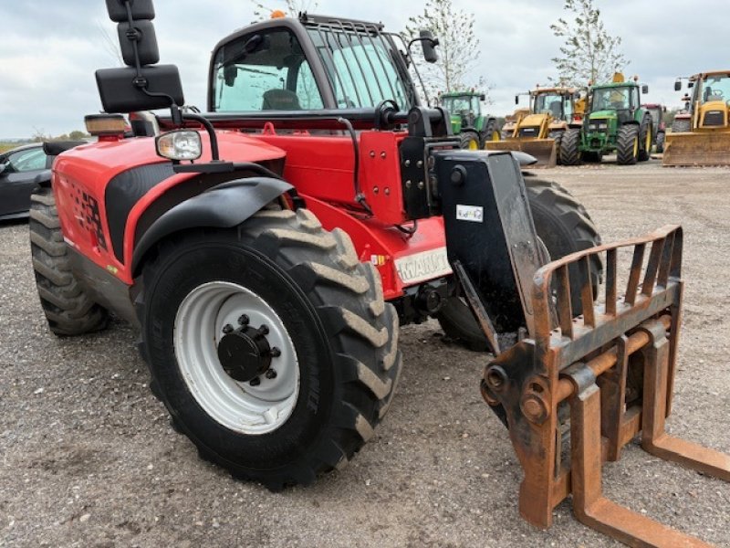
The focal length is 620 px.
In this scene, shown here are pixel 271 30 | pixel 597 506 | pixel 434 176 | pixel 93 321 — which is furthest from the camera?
pixel 93 321

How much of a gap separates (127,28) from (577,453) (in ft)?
7.78

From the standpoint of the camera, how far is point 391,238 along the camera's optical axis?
10.3 ft

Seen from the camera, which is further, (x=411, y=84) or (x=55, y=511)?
(x=411, y=84)

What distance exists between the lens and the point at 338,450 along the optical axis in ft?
7.70

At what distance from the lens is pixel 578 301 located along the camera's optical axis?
3408 millimetres

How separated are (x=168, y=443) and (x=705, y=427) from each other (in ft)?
8.57

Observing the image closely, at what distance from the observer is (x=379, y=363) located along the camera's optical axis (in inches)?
90.1

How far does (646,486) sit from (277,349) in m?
1.62

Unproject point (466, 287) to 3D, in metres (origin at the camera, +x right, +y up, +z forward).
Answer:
(0.43, -0.06, 2.64)

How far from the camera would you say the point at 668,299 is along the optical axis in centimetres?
278

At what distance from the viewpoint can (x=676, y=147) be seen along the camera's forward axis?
17.3 m

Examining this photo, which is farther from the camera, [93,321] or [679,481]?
[93,321]

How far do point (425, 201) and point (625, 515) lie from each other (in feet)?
4.93

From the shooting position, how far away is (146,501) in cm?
257

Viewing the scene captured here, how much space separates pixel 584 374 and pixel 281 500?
4.24 feet

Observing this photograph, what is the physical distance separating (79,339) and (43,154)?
857 cm

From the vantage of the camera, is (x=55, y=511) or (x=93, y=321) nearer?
(x=55, y=511)

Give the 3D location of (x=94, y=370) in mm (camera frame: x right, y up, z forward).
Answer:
(-1746, -621, 4020)

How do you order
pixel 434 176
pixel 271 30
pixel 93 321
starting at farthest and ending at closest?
pixel 93 321 → pixel 271 30 → pixel 434 176

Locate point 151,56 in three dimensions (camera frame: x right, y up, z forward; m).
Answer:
(-0.86, 0.87, 2.50)

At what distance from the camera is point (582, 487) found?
233 centimetres

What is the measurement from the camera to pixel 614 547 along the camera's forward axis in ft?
7.28
